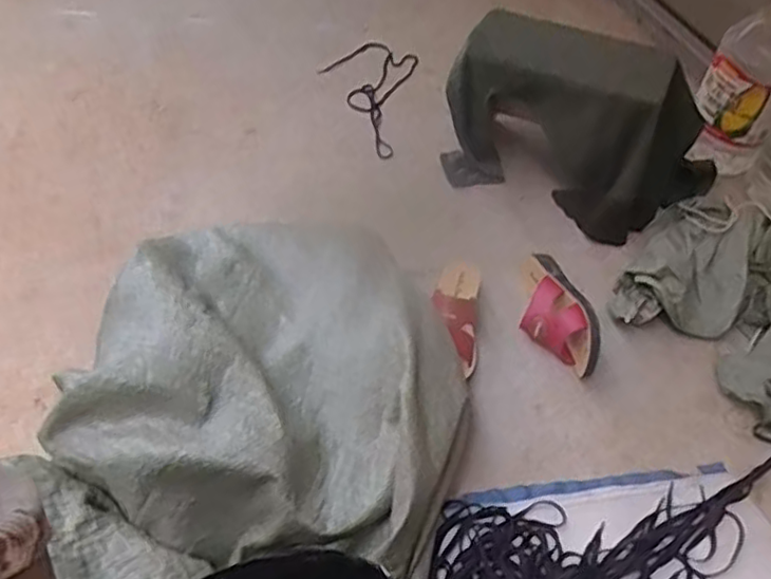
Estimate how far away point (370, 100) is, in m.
1.42
